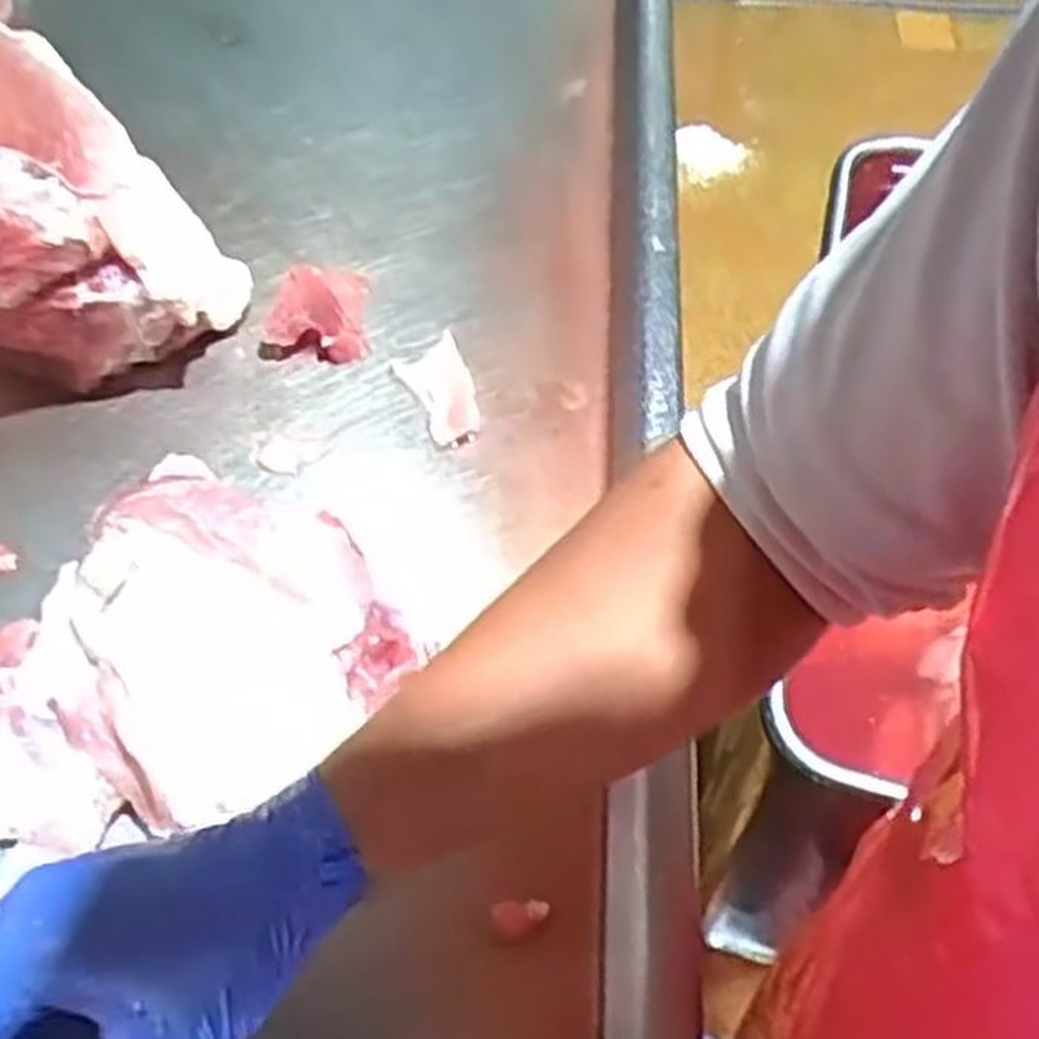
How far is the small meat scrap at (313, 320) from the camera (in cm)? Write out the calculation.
Opposite edges: (259, 343), (368, 343)
Real span ≈ 7.0 cm
Span in the image = 368 - 259 = 109 px
Focal length ≈ 1090 px
Depth = focal length × real span / span in the image = 1090 × 7.0 / 109 = 70.0 cm
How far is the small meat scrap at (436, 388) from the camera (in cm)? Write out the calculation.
Opposite edges: (423, 354), (473, 438)
Real span ≈ 6.1 cm
Span in the image = √((473 - 423)² + (438 - 354)²) = 98 px
Depth = focal length × real span / span in the image = 1090 × 6.1 / 98 = 67.8 cm
